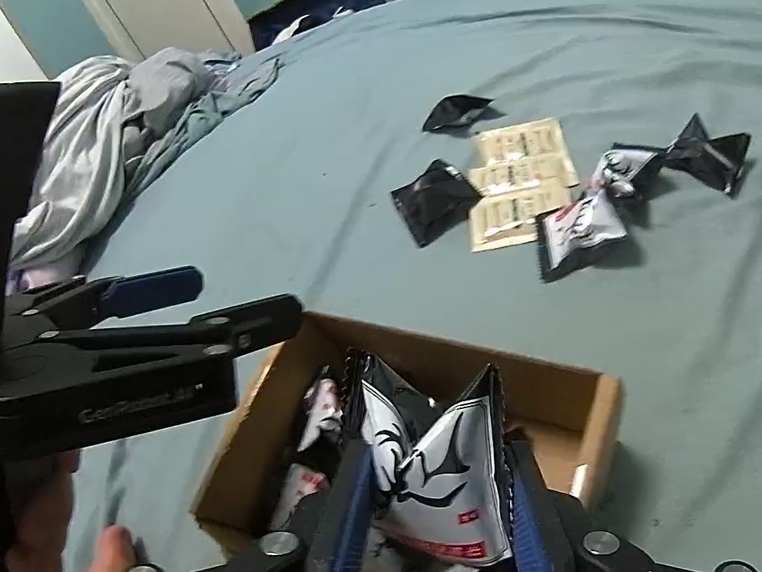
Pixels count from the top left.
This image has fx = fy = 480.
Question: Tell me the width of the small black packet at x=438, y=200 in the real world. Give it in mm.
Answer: 59 mm

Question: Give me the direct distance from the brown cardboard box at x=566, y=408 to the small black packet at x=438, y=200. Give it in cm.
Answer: 20.0 cm

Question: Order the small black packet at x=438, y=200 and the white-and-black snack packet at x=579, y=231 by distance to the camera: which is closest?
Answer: The white-and-black snack packet

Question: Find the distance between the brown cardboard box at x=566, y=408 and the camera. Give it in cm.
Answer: 22.4 cm

